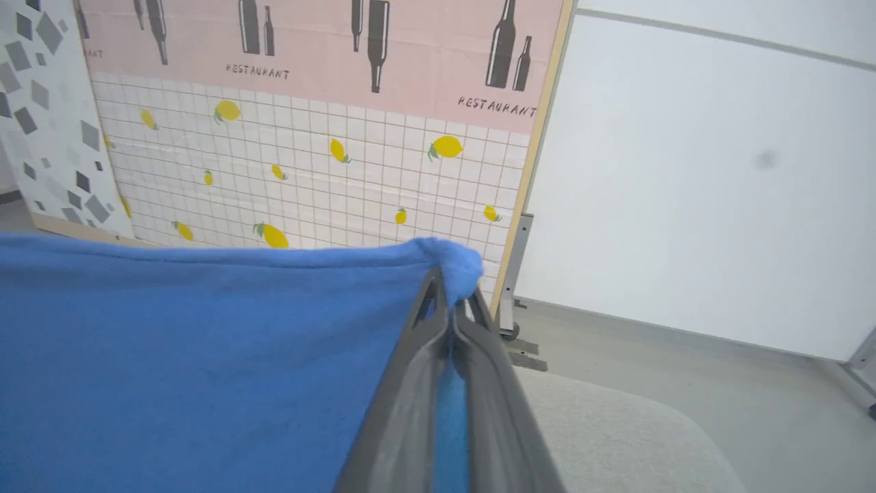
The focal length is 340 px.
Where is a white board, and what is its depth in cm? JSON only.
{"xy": [703, 197], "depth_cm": 89.8}
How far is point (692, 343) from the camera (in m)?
1.088
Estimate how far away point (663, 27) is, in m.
0.764
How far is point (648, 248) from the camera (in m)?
0.986
